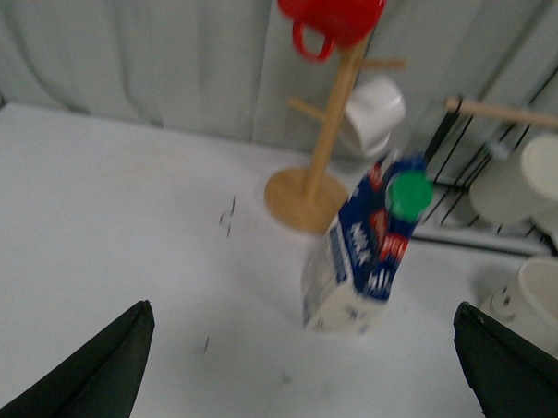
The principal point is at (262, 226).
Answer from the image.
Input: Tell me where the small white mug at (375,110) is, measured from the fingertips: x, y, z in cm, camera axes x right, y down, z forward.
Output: (11.8, -15.4, 31.4)
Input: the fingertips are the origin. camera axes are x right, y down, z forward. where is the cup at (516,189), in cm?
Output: (26.9, -6.3, 29.9)
